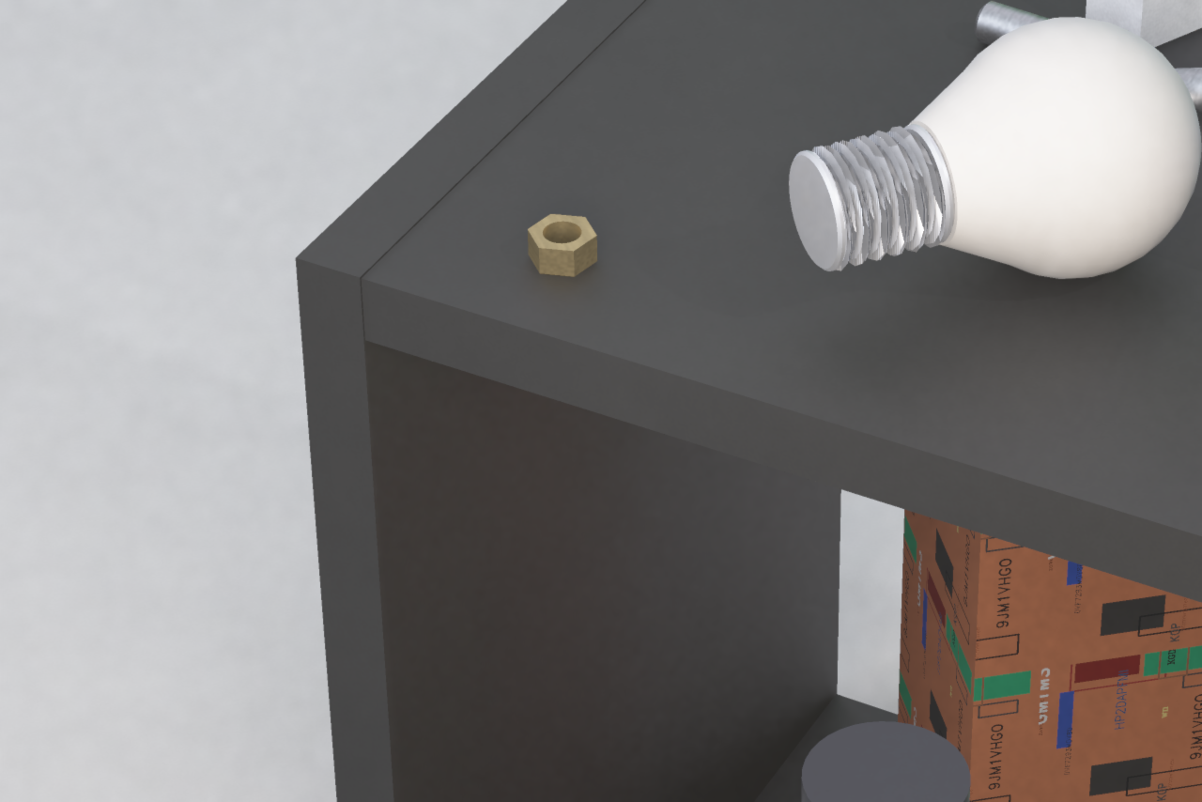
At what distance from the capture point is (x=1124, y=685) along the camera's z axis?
1019mm

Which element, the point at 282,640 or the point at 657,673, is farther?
the point at 282,640

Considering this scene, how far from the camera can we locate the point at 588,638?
3.382ft

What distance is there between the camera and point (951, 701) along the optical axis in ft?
3.396

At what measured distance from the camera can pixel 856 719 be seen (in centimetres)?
119.8

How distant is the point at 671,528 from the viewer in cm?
106.0

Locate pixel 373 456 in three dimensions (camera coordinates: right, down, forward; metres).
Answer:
(-0.049, 0.012, 0.897)

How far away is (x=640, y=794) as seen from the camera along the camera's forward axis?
42.99 inches

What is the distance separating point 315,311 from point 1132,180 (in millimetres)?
176

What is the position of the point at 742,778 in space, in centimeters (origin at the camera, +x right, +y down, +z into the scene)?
(3.9, 10.5, 115.7)

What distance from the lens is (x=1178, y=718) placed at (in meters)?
1.029

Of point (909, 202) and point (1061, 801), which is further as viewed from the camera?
point (1061, 801)

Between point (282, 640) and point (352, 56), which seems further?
point (352, 56)

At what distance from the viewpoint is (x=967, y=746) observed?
1024 mm

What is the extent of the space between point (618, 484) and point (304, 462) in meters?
0.323

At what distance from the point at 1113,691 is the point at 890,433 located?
21.9 cm

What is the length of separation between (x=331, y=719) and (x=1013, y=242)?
0.211m

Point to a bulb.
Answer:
(1017, 161)
